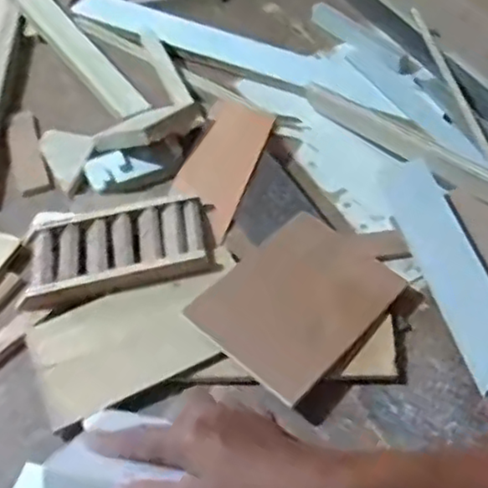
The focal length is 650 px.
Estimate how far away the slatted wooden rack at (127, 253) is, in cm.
61.5
